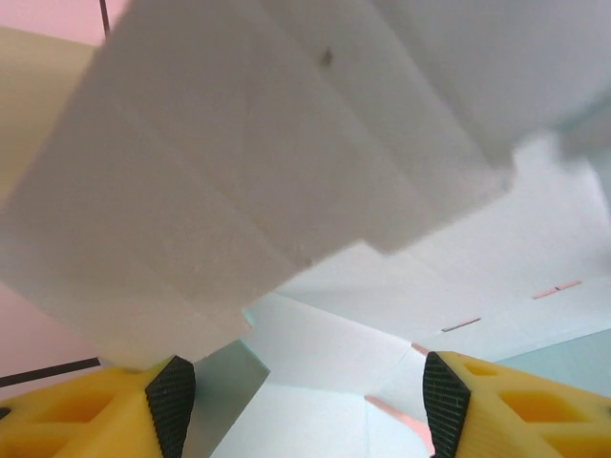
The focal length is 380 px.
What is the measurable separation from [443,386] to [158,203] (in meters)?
0.069

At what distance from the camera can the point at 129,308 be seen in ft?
0.233

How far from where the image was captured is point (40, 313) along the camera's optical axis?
0.551 feet

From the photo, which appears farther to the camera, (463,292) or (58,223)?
(463,292)

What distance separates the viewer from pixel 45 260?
65mm

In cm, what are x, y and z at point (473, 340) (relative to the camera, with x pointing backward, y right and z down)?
(-20.0, 9.0, 5.8)

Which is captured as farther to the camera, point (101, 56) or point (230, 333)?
point (230, 333)

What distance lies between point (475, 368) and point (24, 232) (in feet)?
0.295

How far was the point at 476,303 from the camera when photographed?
164mm

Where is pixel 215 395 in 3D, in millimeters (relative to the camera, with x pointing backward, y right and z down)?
(-95, -22, 42)

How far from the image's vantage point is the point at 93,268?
0.066 metres

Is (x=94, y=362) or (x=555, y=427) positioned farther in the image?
(x=94, y=362)

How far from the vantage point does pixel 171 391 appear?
80 mm

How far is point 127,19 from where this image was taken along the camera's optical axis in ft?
0.154

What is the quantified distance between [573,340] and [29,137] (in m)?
0.281

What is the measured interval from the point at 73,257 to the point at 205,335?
2.8 centimetres

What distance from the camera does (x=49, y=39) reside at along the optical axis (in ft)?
0.643

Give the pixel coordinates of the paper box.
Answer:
(286, 143)
